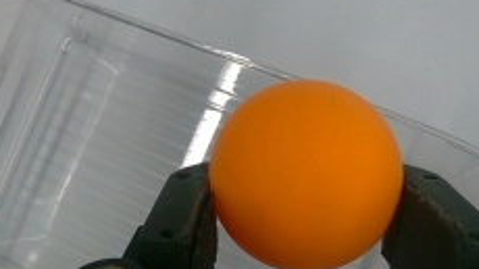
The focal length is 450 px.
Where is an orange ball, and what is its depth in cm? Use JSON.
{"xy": [307, 165], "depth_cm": 8.0}
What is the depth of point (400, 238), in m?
0.088
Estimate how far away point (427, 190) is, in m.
0.084
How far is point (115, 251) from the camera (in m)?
0.275
